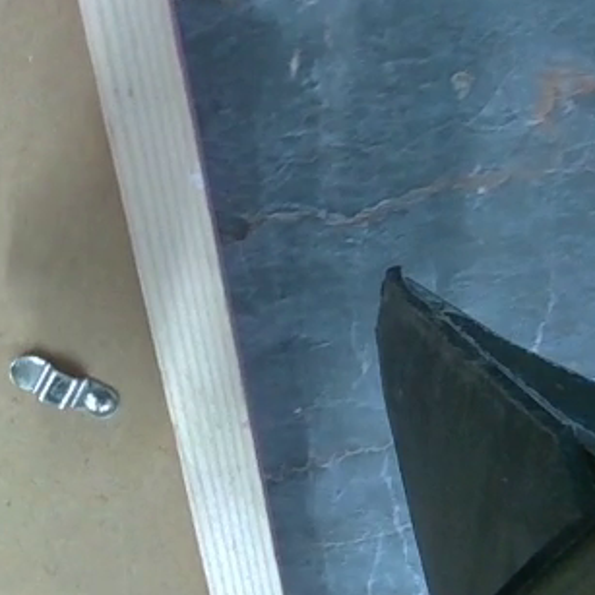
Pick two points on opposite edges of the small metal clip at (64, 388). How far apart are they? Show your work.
Real span ≈ 2.5 cm
Opposite edges: (11, 367), (117, 410)
Span in pixels = √((117 - 11)² + (410 - 367)²) = 114 px
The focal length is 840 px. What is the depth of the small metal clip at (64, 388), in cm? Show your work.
Distance = focal length · real span / span in pixels = 840 · 2.5 / 114 = 18.4 cm
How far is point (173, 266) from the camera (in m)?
0.17
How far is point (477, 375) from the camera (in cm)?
9.8
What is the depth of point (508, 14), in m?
0.16
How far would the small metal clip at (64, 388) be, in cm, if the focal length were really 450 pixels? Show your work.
Distance = focal length · real span / span in pixels = 450 · 2.5 / 114 = 9.9 cm
